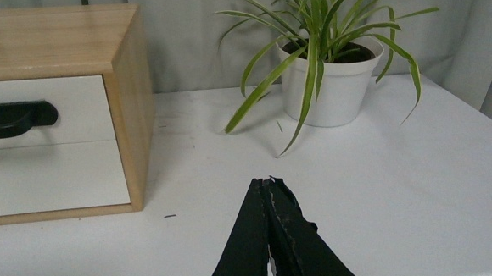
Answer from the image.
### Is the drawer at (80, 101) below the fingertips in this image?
no

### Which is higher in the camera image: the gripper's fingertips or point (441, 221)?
the gripper's fingertips

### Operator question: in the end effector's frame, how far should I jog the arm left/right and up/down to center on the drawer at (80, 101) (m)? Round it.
left 0.16, then down 0.10

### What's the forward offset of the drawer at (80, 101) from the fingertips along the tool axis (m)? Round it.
0.24

